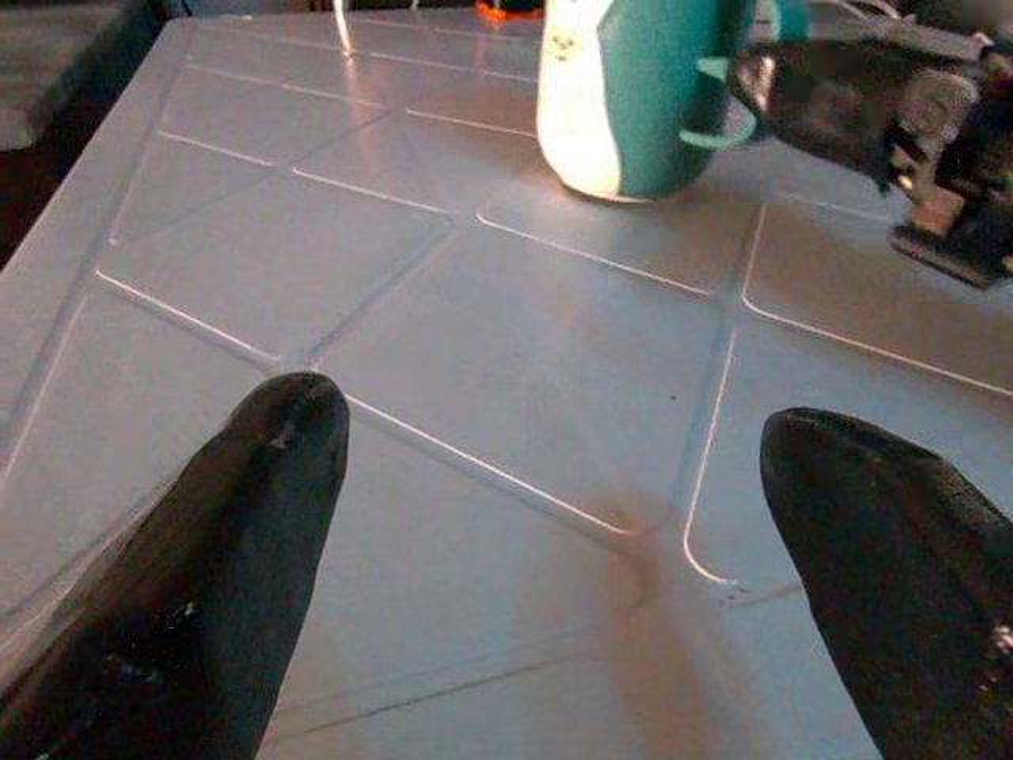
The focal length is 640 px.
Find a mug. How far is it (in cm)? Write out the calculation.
Pixel: (630, 78)
Opposite edges: (538, 100), (727, 100)
Size in pixels = 727 − 538 = 189 px
Real size ≈ 7.1 cm
Distance from the camera = focal length × real size / size in pixels = 640 × 7.1 / 189 = 24.0 cm
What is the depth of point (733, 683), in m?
0.111
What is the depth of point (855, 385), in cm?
17.7
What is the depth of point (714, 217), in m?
0.258
